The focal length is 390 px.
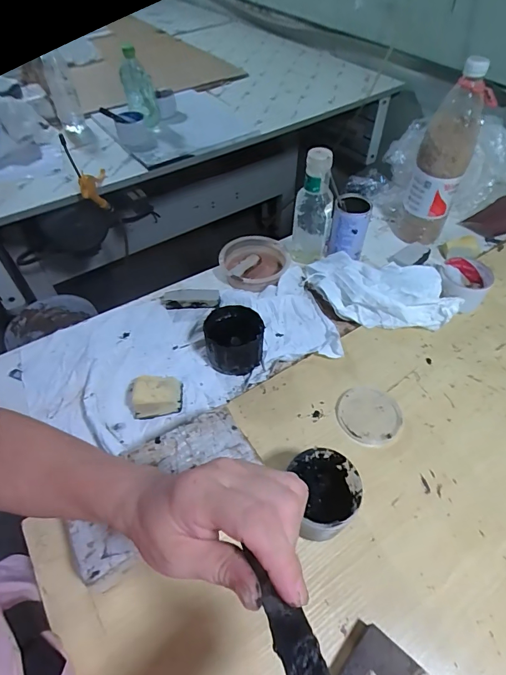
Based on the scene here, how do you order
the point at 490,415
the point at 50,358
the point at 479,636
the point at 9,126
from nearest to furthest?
1. the point at 479,636
2. the point at 490,415
3. the point at 50,358
4. the point at 9,126

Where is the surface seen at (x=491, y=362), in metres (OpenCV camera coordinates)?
(0.360, 0.038, 0.595)

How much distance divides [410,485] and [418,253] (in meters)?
0.46

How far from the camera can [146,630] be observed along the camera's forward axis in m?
0.39

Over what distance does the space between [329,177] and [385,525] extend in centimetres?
52.1

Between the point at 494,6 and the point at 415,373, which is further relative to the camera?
the point at 494,6

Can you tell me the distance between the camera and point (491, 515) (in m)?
0.46

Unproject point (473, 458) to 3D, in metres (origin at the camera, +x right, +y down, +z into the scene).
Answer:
(0.279, 0.153, 0.500)

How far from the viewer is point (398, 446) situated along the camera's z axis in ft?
1.68

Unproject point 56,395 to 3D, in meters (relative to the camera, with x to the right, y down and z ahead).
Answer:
(-0.284, 0.084, 0.571)

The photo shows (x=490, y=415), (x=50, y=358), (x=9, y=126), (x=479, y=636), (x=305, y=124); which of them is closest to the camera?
(x=479, y=636)

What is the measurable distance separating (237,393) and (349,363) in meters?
0.17

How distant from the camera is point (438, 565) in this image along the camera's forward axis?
43.0 centimetres

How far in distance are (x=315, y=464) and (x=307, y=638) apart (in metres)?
0.28

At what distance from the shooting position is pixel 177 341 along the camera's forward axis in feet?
2.09

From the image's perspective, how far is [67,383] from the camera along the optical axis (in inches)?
22.79

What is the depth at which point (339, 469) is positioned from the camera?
1.462ft

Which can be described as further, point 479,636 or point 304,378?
point 304,378

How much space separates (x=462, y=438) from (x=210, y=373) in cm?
35.8

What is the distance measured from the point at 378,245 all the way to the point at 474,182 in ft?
0.76

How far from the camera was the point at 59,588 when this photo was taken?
1.357 feet

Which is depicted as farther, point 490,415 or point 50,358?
point 50,358

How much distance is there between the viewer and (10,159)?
0.98 metres
